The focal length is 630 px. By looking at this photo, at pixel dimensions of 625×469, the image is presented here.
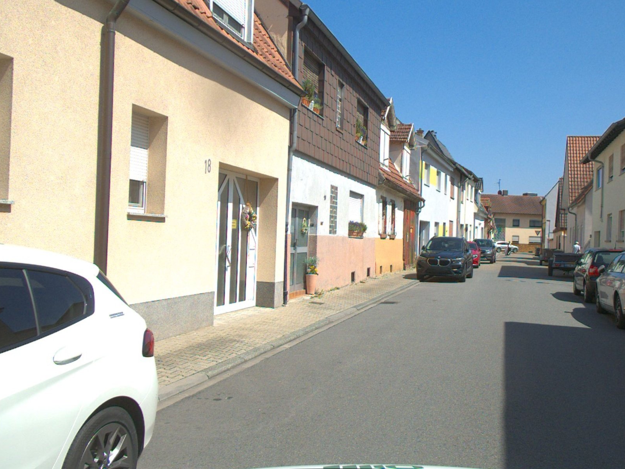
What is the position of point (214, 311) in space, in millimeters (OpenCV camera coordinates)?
(-1639, 1237, 10682)

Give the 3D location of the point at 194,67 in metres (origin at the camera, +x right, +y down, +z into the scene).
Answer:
(-1.70, -2.31, 9.20)

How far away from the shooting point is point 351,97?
18.1 metres

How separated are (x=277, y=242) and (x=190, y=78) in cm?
435

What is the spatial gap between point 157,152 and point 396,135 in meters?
21.8

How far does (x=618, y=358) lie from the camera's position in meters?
8.45

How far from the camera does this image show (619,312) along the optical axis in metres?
12.1

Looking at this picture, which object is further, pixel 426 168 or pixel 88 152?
pixel 426 168

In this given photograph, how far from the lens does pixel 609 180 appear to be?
1219 inches

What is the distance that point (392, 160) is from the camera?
1156 inches

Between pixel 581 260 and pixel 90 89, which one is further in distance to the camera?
pixel 581 260

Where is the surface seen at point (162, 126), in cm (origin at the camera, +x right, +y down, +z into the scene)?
(-202, -140, 859)

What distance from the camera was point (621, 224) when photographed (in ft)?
90.2

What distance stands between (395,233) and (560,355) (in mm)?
17860

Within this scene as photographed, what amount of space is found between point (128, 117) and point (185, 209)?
1777 millimetres

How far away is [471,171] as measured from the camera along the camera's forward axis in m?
49.5

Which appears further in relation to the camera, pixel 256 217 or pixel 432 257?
pixel 432 257

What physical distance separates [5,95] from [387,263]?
1960cm

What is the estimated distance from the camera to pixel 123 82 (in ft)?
24.9

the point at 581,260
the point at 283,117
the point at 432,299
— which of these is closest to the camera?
the point at 283,117

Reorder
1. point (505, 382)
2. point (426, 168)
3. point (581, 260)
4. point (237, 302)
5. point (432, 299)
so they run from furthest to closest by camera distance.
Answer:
point (426, 168), point (581, 260), point (432, 299), point (237, 302), point (505, 382)

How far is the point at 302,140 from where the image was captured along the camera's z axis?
1391cm

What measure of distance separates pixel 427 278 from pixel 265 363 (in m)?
17.2
